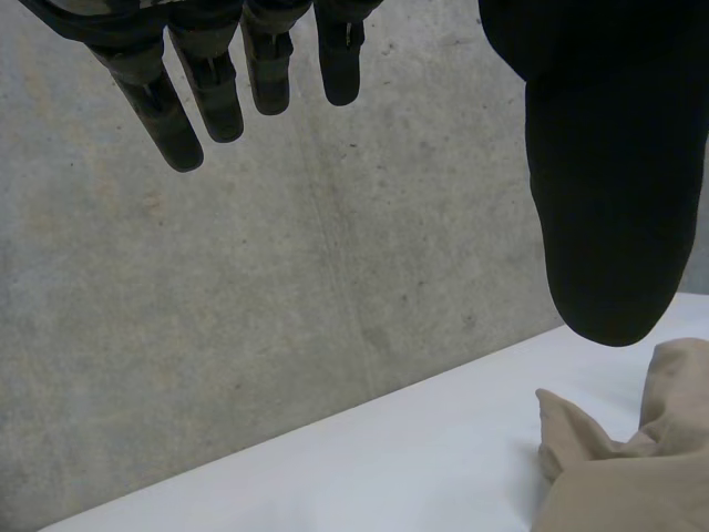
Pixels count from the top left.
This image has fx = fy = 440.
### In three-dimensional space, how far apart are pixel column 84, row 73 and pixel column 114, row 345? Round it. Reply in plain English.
I get 0.39 m.

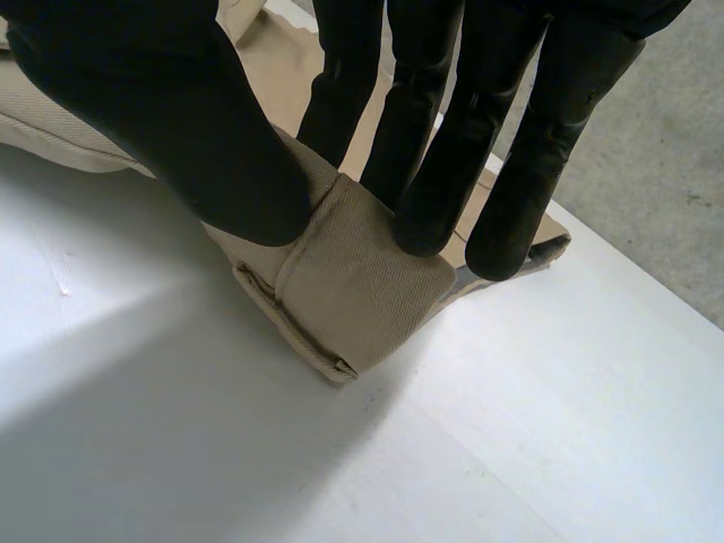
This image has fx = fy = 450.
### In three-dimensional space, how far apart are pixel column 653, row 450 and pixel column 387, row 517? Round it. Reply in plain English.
I get 0.21 m.

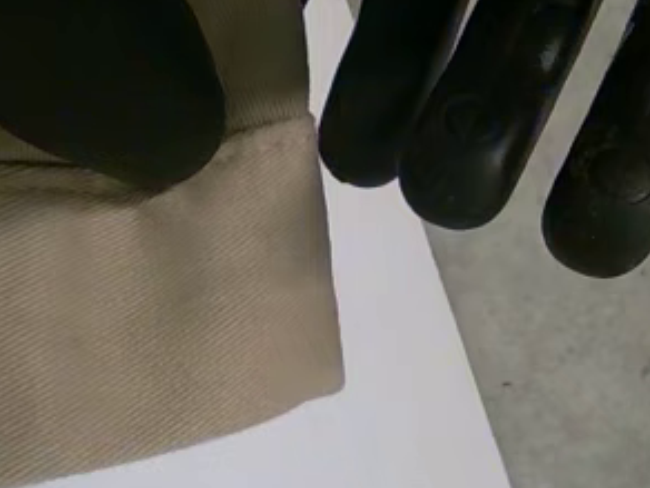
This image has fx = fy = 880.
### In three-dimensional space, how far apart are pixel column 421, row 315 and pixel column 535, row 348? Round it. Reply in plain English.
I get 0.09 m.

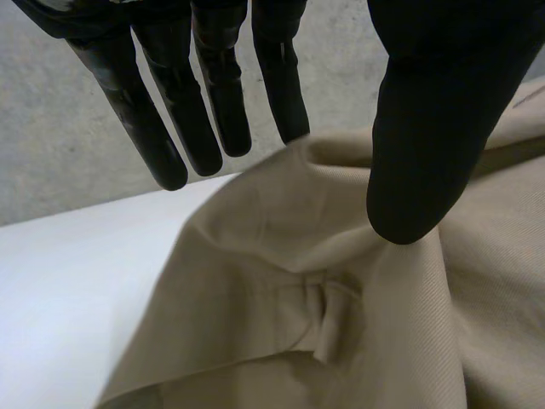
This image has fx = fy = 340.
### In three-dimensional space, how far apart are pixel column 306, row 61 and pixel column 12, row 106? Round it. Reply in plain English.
I get 0.51 m.

